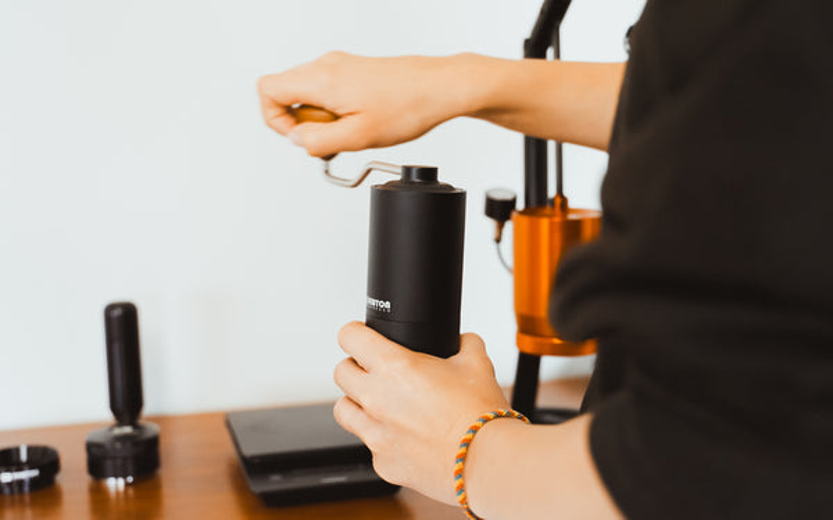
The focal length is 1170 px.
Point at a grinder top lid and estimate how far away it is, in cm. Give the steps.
Pixel: (418, 180)
Endpoints: (375, 185), (463, 190)
Size in pixels = sqrt((463 - 375)^2 + (190 - 185)^2) = 88 px
Physical size: about 5.1 cm
Depth = focal length * physical size / size in pixels = 1170 * 5.1 / 88 = 67.8 cm
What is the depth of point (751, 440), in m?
0.529
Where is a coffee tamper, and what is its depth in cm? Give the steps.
Pixel: (125, 404)
Endpoints: (122, 302), (124, 484)
Size in pixels = sqrt((124 - 122)^2 + (484 - 302)^2) = 182 px
Physical size: about 13.6 cm
Depth = focal length * physical size / size in pixels = 1170 * 13.6 / 182 = 87.4 cm
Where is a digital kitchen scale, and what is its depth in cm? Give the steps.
Pixel: (303, 456)
Endpoints: (229, 431), (397, 488)
Size in pixels = sqrt((397 - 229)^2 + (488 - 431)^2) = 177 px
Physical size: about 12.8 cm
Depth = focal length * physical size / size in pixels = 1170 * 12.8 / 177 = 84.6 cm
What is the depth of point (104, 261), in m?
0.966
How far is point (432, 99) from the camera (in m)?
0.719
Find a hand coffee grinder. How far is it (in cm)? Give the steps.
Pixel: (410, 253)
Endpoints: (332, 114), (440, 355)
Size in pixels = sqrt((440 - 332)^2 + (355 - 114)^2) = 264 px
Physical size: about 15.3 cm
Depth = focal length * physical size / size in pixels = 1170 * 15.3 / 264 = 67.8 cm
